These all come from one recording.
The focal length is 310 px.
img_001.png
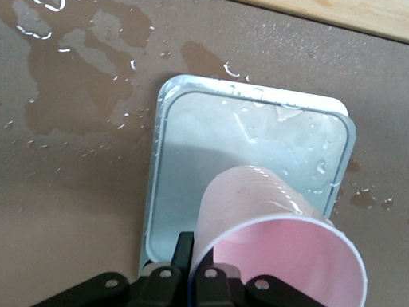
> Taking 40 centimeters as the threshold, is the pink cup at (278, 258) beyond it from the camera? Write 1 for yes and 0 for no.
0
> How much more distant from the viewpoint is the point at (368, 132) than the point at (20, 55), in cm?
3.7 centimeters.
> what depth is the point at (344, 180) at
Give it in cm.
27.7 centimeters.
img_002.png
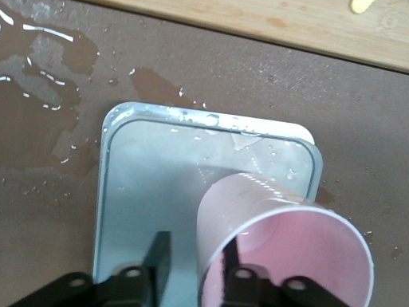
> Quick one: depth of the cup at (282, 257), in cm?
19.3 centimeters.
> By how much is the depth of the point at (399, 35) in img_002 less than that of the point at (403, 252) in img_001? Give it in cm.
10.0 centimeters.
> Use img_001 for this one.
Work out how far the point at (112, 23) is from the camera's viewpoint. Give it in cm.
22.1 centimeters.
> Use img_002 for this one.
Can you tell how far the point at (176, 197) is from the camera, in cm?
19.9 centimeters.
